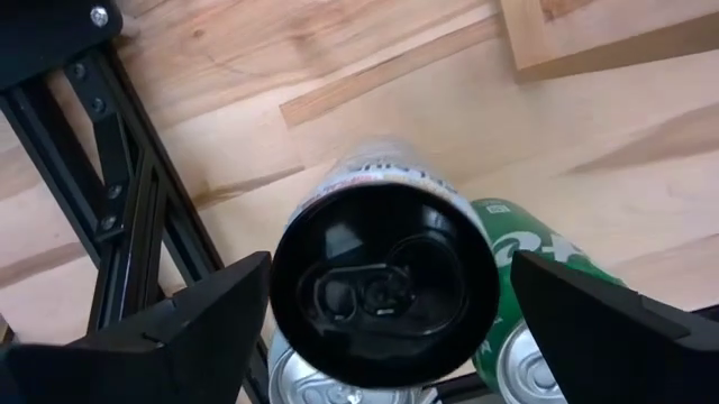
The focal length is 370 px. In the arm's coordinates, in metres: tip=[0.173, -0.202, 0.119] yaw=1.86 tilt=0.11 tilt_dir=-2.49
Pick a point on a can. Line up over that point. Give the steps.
Can: at (385, 281)
Spot straight below the gripper: (395, 268)
Offset right in the picture ~ -0.003 m
Offset up in the picture ~ 0.003 m
Picture right, in the arm's axes = (cos(yaw), sin(yaw)) = (cos(1.86), sin(1.86)) = (-0.285, 0.958)
Picture up, in the arm's axes = (-sin(yaw), cos(yaw)) = (-0.958, -0.285)
Move = offset right * picture right + offset up * picture up = -0.003 * (-0.285, 0.958) + 0.003 * (-0.958, -0.285) = (-0.002, -0.004) m
Goal = tip + move = (0.173, -0.202) + (-0.002, -0.004) = (0.171, -0.206) m
Distance to move = sqrt((-0.002)**2 + (-0.004)**2) = 0.004 m
Lined up before moving (within 0.02 m)? 0.004 < 0.02, so yes
